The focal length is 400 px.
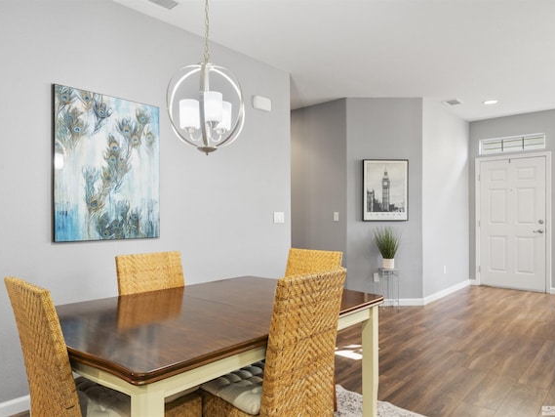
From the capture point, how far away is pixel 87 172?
8.52ft

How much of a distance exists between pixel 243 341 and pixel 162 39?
2546 millimetres

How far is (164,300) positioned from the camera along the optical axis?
202 cm

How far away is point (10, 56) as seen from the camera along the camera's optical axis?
90.3 inches

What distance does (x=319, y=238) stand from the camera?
5.40 metres

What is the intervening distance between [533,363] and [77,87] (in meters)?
3.85

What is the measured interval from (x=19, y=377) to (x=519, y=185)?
6496 mm

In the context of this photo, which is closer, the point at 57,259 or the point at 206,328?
the point at 206,328

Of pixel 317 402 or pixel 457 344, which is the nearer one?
pixel 317 402

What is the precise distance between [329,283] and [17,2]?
241cm

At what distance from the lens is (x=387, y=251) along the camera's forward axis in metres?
4.89

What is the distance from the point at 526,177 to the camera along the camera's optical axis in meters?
6.03

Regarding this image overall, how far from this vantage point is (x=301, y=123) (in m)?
5.72

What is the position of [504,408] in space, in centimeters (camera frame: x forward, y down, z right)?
(241, 118, 135)

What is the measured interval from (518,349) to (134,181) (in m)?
3.43

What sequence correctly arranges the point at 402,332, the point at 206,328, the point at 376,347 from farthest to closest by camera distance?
the point at 402,332 → the point at 376,347 → the point at 206,328

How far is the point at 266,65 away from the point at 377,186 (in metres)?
2.13

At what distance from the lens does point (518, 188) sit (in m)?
6.10

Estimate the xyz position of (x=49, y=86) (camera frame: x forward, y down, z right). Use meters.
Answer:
(2.46, -0.75, -1.41)

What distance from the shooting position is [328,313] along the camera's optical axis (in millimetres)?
1621

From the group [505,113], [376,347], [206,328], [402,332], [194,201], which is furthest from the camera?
[505,113]

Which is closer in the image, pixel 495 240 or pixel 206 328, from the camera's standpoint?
pixel 206 328

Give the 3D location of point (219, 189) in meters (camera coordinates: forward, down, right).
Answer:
(3.50, -0.16, -0.50)
